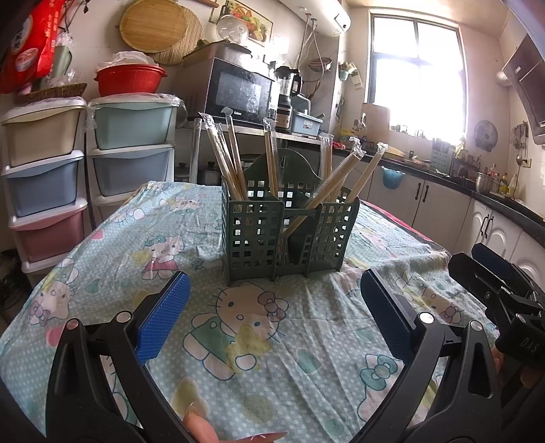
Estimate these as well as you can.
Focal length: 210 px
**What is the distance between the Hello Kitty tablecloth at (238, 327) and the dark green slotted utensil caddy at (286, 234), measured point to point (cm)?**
12.3 centimeters

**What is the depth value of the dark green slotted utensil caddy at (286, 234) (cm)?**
25.6 centimeters

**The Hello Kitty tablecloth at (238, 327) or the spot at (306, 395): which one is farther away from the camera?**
the Hello Kitty tablecloth at (238, 327)

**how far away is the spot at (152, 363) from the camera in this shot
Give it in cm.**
12.2 centimeters

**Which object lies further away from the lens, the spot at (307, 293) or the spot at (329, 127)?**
the spot at (329, 127)

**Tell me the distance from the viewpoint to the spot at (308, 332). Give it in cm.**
18.8 centimeters

